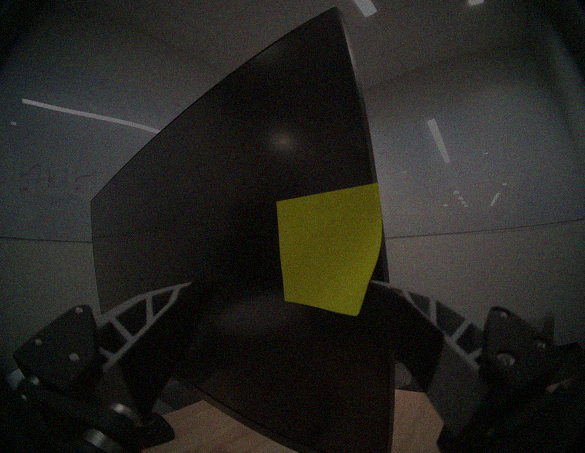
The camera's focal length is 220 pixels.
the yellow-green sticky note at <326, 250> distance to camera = 0.5 feet
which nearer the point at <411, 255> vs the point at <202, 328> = The point at <202, 328>
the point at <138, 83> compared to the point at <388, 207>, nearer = The point at <138, 83>
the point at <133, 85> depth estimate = 5.1 feet
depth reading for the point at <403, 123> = 7.6 feet
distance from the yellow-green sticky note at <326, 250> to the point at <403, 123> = 9.0 feet
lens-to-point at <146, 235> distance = 1.0 feet
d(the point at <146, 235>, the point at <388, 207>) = 8.1 feet
